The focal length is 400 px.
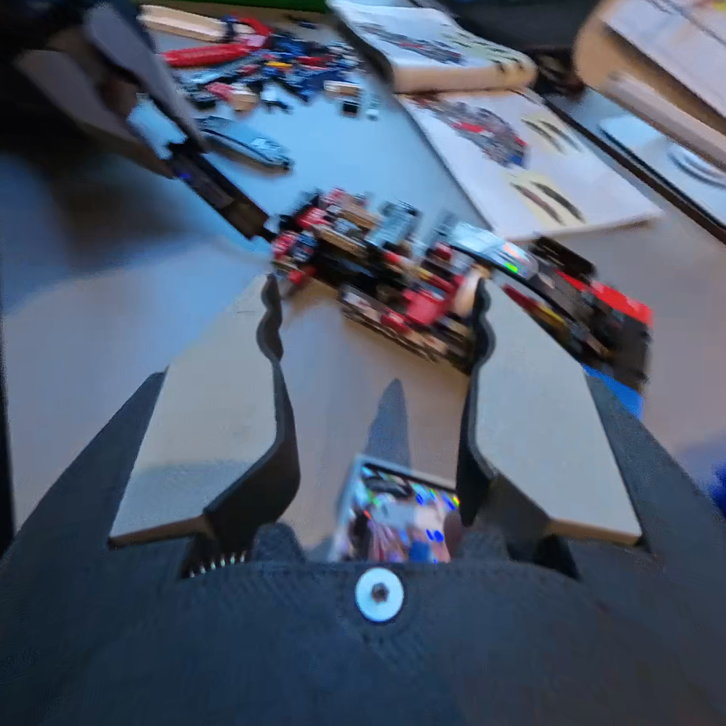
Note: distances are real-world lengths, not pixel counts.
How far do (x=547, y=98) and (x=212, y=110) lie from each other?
424 mm

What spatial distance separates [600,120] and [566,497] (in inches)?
23.55

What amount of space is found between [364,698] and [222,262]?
27.5cm

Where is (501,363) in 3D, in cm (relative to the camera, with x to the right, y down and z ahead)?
(3.2, -0.1, 9.3)

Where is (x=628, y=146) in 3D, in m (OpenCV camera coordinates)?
(0.321, -0.266, 0.444)

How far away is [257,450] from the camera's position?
2.97 inches

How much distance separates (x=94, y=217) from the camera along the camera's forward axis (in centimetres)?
28.4

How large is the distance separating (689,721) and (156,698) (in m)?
0.05

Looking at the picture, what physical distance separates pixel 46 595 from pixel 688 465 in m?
0.31

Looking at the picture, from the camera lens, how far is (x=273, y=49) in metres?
0.44

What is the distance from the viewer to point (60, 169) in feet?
0.99

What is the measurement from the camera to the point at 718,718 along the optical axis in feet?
0.14

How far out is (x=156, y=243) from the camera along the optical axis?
0.916 ft

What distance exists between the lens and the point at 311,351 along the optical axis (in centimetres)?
25.4

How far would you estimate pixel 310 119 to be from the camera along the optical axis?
384mm

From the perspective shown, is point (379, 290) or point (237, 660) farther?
point (379, 290)

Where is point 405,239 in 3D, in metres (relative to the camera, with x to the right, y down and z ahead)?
(0.028, -0.083, 0.249)

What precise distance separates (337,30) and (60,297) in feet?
1.67

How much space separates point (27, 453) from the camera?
207 millimetres
